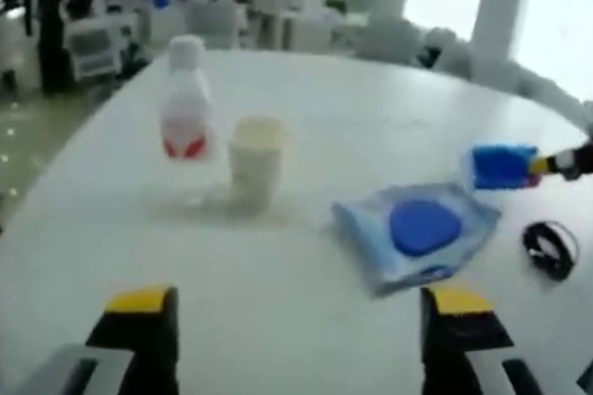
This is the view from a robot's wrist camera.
If I tell someone standing where the camera is to look left of the blue disc to find the paper cup, is that correct advice? yes
In a selfie-style mirrored version of this photo, is the blue disc on the right side? no
Picture a shutter sliding down over the image from the top. Which gets covered first: the blue disc or the paper cup? the paper cup
After mirroring the image top-to-bottom, which would appear higher, the paper cup or the blue disc? the blue disc
